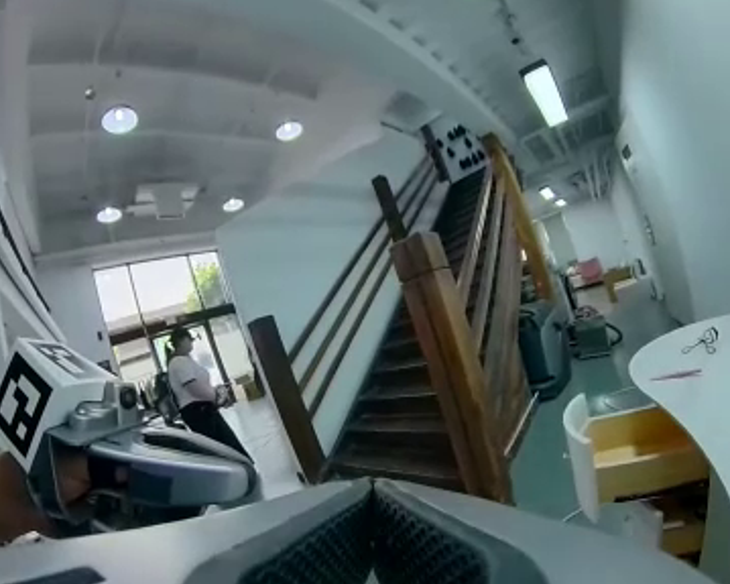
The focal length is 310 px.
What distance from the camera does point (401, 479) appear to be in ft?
5.223

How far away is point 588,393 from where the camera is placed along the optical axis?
6.168 ft

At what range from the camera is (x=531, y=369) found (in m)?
2.105

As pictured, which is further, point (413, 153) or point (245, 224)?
point (413, 153)

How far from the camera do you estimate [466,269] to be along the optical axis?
4.896ft

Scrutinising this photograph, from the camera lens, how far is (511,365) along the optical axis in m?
1.821

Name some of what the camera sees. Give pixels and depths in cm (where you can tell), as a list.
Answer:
- person (184, 369)
- drawer (639, 438): 57.9 cm

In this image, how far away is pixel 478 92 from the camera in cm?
243.9

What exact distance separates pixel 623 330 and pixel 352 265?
3.107m

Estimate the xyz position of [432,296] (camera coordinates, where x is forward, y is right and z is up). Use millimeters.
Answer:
(1124, 249, -12)

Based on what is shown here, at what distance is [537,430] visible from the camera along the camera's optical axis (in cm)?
170.7

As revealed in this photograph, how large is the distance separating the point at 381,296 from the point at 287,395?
4.886 ft

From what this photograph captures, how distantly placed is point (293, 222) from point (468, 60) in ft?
6.373

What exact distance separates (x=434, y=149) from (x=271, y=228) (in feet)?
13.120

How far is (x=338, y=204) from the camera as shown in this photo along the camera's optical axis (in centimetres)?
323.0

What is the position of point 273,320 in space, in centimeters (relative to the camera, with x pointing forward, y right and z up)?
(212.8, -64.9, -19.4)

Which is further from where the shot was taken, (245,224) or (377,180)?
(377,180)

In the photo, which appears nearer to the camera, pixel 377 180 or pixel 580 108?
pixel 580 108
